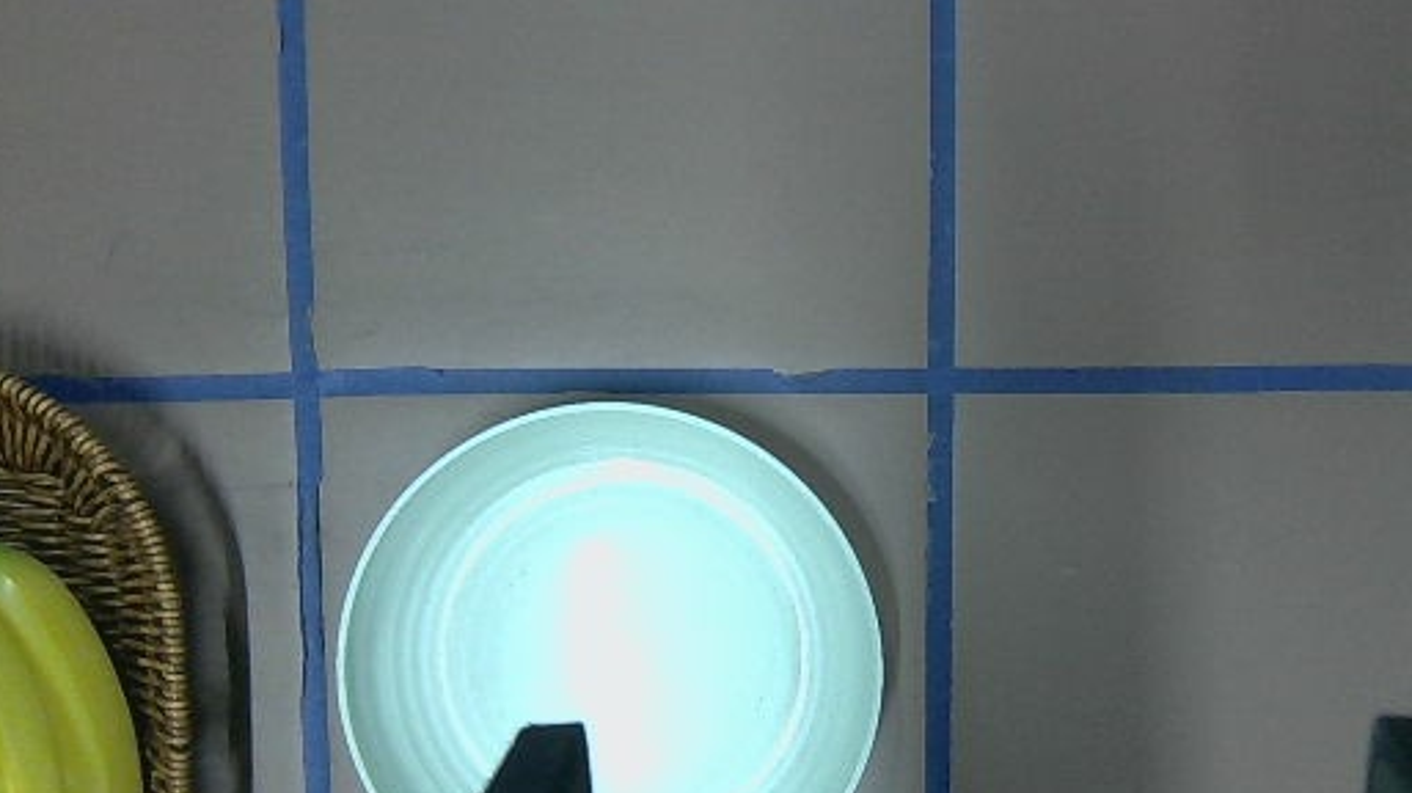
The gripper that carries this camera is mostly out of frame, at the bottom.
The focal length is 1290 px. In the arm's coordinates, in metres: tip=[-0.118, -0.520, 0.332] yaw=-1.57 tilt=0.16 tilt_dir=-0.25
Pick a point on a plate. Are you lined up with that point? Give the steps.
Plate: pixel (615, 565)
Where the gripper would land: (900, 508)
Gap right in the image ≈ -0.107 m
Gap up in the image ≈ -0.019 m
Image right, in the arm's axes = (cos(yaw), sin(yaw)) = (cos(-1.57), sin(-1.57)) = (0.001, -1.000)
Image up, in the arm's axes = (-sin(yaw), cos(yaw)) = (1.000, 0.001)
Move = gap right · image right + gap up · image up = -0.107 · (0.001, -1.000) + (-0.019) · (1.000, 0.001) = (-0.019, 0.107) m
New position = tip + move = (-0.118, -0.520) + (-0.019, 0.107) = (-0.137, -0.413) m
Length of the move = √((-0.019)² + 0.107²) = 0.109 m
Lined up (within 0.02 m)? 0.109 ≥ 0.02, so no
